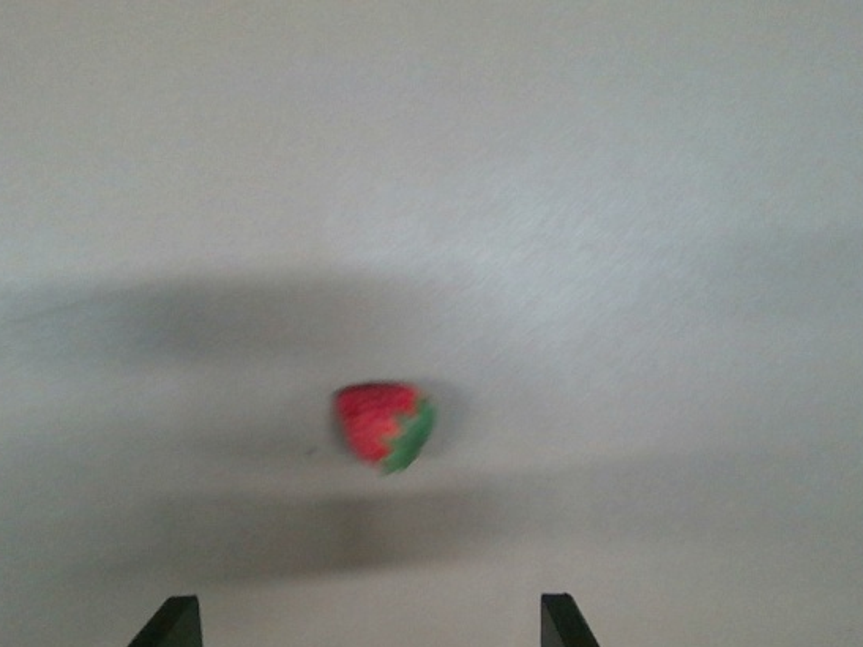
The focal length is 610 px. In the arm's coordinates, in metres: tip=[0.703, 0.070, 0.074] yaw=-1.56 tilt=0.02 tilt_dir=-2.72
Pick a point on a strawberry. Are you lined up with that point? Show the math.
Strawberry: at (387, 417)
Going straight down, the gripper lands at: (380, 505)
Offset right in the picture ≈ 0.004 m
Offset up in the picture ≈ 0.041 m
Picture right, in the arm's axes = (cos(yaw), sin(yaw)) = (cos(-1.56), sin(-1.56)) = (0.011, -1.000)
Picture up, in the arm's axes = (-sin(yaw), cos(yaw)) = (1.000, 0.011)
Move = offset right * picture right + offset up * picture up = 0.004 * (0.011, -1.000) + 0.041 * (1.000, 0.011) = (0.041, -0.004) m
Goal = tip + move = (0.703, 0.070) + (0.041, -0.004) = (0.744, 0.066) m
Length of the move = sqrt(0.041^2 + (-0.004)^2) = 0.041 m
Lined up (within 0.02 m)? 0.041 >= 0.02, so no
